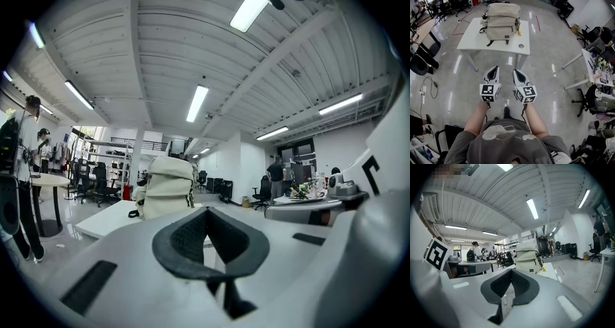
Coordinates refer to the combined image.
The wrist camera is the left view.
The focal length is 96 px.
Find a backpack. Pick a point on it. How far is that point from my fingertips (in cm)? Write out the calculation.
Where the fingertips would meet: at (212, 205), depth: about 11.0 cm
Backpack: at (167, 190), depth: about 50.4 cm
Forward = object depth - fingertip depth = 50.4 - 11.0 = 39.4 cm
Right of the fingertips: about -22.3 cm
Down from the fingertips: about 10.4 cm
Distance = sqrt(forward^2 + right^2 + down^2) = sqrt(39.4^2 + (-22.3)^2 + 10.4^2) = 46.5 cm
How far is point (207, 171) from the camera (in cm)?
554.1
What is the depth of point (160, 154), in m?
5.946
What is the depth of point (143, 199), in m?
0.475
